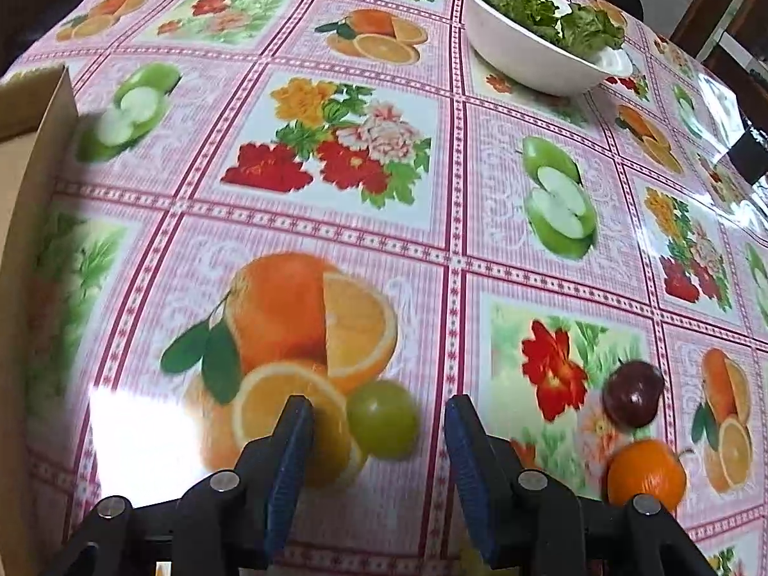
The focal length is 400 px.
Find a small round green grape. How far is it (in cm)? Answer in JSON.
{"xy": [384, 418], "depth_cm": 12.7}
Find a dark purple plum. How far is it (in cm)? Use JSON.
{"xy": [634, 393], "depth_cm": 13.3}
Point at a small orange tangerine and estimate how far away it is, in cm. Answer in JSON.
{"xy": [647, 474], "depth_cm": 11.0}
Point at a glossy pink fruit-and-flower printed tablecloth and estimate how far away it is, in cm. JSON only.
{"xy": [461, 191], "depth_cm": 18.4}
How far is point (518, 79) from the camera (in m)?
0.24
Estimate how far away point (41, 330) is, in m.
0.12
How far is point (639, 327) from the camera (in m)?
0.17
